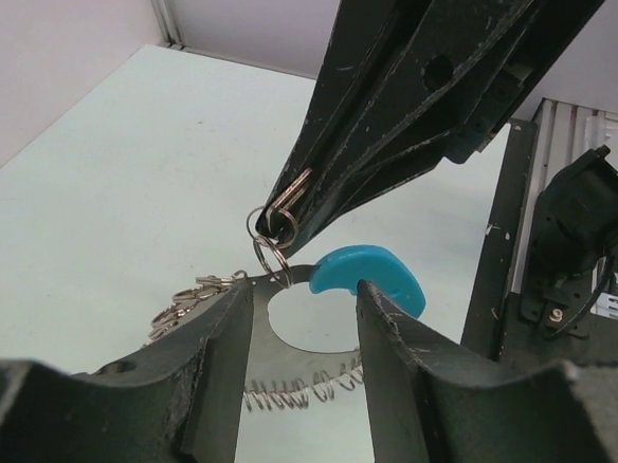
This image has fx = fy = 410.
<question>Which object has the greater depth, the surface at (x=31, y=133) or the surface at (x=479, y=380)?</question>
<answer>The surface at (x=31, y=133)</answer>
<question>Which is at less depth: the surface at (x=181, y=353) or the surface at (x=560, y=96)?</question>
<answer>The surface at (x=181, y=353)</answer>
<question>Do you think the surface at (x=219, y=34) or the surface at (x=30, y=168) is closer to the camera?</question>
<answer>The surface at (x=30, y=168)</answer>
<question>I need to know if the surface at (x=141, y=173) is closer than 0.4m to the camera. Yes or no?</question>
<answer>No</answer>
<question>How far apart, point to point, are the surface at (x=31, y=133) and the surface at (x=141, y=173)? Round it.</question>
<answer>0.23m</answer>
